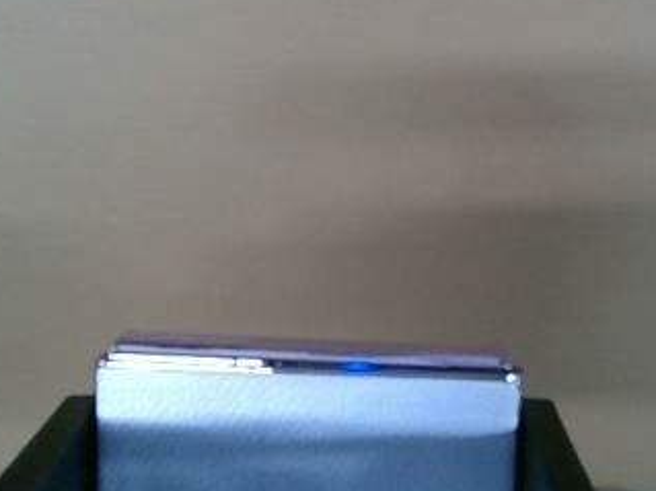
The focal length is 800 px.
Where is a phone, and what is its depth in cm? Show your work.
Pixel: (293, 483)
Edges: (99, 481), (513, 481)
Size in pixels = 513 - 99 = 414 px
Actual size: about 7.4 cm
Depth = focal length * actual size / size in pixels = 800 * 7.4 / 414 = 14.3 cm
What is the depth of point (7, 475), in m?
0.123
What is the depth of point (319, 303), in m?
0.366
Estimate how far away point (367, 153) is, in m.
0.352
